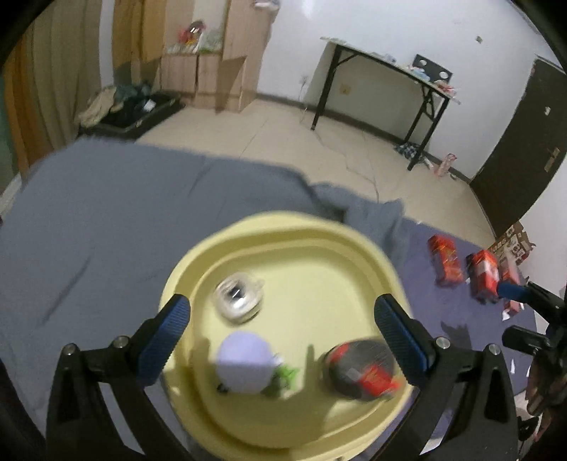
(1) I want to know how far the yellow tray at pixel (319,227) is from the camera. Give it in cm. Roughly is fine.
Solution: It's roughly 25 centimeters from the lens.
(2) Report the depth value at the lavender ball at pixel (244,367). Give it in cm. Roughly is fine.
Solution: It's 17 centimeters away.
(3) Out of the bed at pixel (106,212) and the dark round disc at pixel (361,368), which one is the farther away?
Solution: The bed is further.
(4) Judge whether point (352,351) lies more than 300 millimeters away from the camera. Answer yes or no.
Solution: No.
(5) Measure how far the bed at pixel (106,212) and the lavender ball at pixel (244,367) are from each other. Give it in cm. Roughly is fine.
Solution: I get 27 centimeters.
